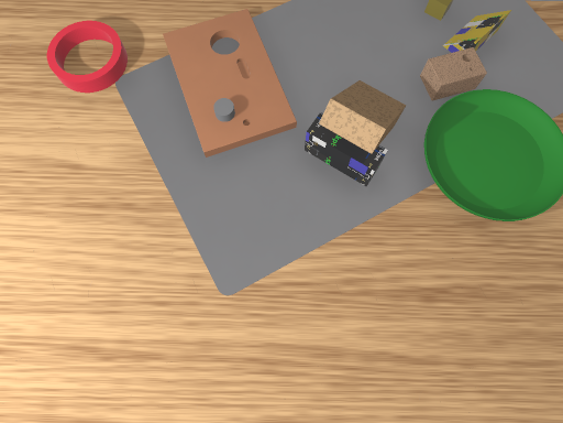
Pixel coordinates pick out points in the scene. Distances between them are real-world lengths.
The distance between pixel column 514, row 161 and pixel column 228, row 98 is 0.368 m.
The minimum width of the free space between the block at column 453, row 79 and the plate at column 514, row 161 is 0.012 m.
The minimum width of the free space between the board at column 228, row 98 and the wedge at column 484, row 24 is 0.235 m.
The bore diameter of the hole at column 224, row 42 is 0.040 m.
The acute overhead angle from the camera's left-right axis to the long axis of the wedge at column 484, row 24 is 44 deg.
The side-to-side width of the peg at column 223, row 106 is 0.025 m.
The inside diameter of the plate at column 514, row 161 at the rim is 0.171 m.
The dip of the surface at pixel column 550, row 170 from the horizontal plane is 30 deg.
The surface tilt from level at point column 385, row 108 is 39 deg.
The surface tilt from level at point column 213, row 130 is 0 deg.
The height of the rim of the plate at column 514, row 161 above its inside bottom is 0.020 m.
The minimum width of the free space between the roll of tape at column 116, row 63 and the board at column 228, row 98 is 0.055 m.
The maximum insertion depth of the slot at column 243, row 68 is 0.006 m.
